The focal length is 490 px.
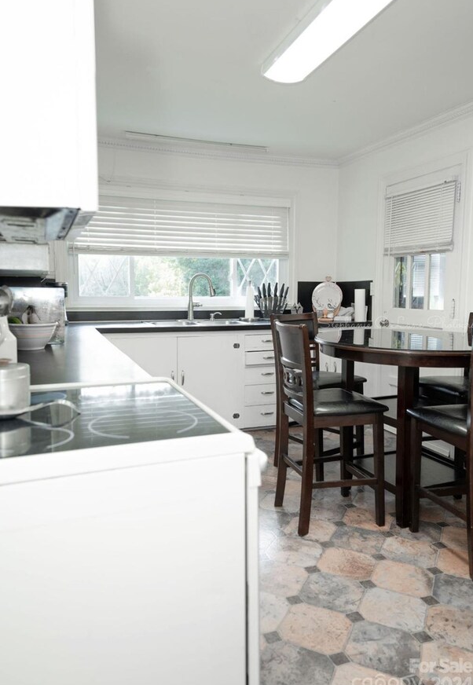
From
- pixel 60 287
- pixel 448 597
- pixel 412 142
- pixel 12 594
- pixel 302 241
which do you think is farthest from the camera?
pixel 302 241

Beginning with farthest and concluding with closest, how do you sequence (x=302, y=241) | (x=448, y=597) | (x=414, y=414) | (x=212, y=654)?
(x=302, y=241) → (x=414, y=414) → (x=448, y=597) → (x=212, y=654)

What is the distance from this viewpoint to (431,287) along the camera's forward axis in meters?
3.75

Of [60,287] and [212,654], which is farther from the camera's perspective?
[60,287]

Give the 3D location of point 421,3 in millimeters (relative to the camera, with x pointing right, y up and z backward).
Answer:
(824, 1509, -2177)

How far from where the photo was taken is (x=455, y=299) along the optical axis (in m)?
3.50

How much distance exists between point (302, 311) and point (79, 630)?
13.3 ft

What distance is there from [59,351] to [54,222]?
142cm

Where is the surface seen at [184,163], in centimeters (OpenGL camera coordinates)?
(-46, 156, -430)

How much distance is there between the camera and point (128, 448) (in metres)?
0.92

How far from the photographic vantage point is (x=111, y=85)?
9.90 ft

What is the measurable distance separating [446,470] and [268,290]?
2.38 meters

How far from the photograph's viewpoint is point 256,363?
4.10m

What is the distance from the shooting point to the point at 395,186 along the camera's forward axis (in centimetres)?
404

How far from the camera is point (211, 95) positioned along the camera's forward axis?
3207mm

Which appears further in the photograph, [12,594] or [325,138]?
[325,138]

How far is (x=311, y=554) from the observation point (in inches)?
88.6

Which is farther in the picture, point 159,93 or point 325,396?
point 159,93

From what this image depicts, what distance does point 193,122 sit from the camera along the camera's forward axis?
371 cm

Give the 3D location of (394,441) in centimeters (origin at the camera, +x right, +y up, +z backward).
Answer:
(129, -80, -400)

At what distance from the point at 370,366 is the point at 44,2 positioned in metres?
3.82

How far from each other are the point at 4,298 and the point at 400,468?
1.99 m

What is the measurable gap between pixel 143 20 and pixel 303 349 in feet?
5.69
